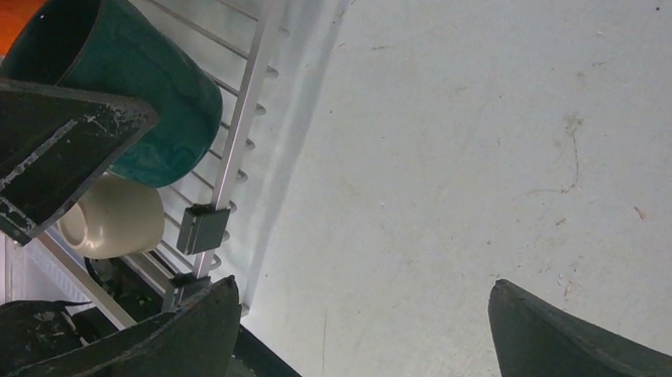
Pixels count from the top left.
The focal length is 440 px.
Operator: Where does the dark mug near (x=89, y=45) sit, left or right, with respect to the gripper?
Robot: Left
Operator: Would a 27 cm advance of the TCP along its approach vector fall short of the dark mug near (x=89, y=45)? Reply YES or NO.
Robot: NO
